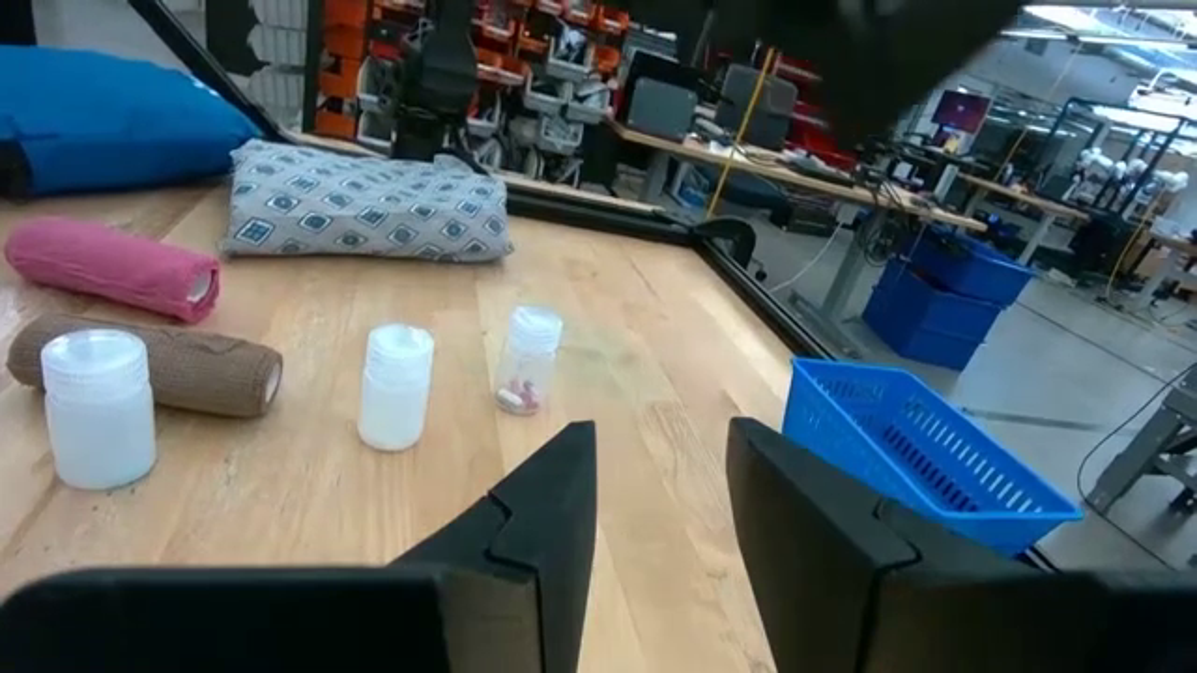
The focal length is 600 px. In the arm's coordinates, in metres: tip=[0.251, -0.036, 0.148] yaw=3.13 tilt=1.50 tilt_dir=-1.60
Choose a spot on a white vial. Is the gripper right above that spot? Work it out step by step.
White vial: pixel (94, 361)
Going straight down, the gripper lands: below the picture
Offset right in the picture ≈ -0.193 m
Offset up in the picture ≈ 0.116 m
Picture right, in the arm's axes = (cos(yaw), sin(yaw)) = (cos(3.13), sin(3.13)) = (-1.000, 0.012)
Picture up, in the arm's axes = (-sin(yaw), cos(yaw)) = (-0.012, -1.000)
Move = offset right × picture right + offset up × picture up = -0.193 × (-1.000, 0.012) + 0.116 × (-0.012, -1.000) = (0.192, -0.118) m
Target = tip + move = (0.251, -0.036) + (0.192, -0.118) = (0.443, -0.154) m
Length of the move = √(0.192² + (-0.118)²) = 0.225 m
Lined up (within 0.02 m)? 0.225 ≥ 0.02, so no
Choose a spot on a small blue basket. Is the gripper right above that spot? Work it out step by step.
Small blue basket: pixel (863, 395)
Going straight down, the gripper lands: below the picture
Offset right in the picture ≈ 0.222 m
Offset up in the picture ≈ 0.303 m
Picture right, in the arm's axes = (cos(yaw), sin(yaw)) = (cos(3.13), sin(3.13)) = (-1.000, 0.012)
Picture up, in the arm's axes = (-sin(yaw), cos(yaw)) = (-0.012, -1.000)
Move = offset right × picture right + offset up × picture up = 0.222 × (-1.000, 0.012) + 0.303 × (-0.012, -1.000) = (-0.226, -0.300) m
Target = tip + move = (0.251, -0.036) + (-0.226, -0.300) = (0.025, -0.336) m
Length of the move = √((-0.226)² + (-0.300)²) = 0.376 m
Lined up (within 0.02 m)? 0.376 ≥ 0.02, so no
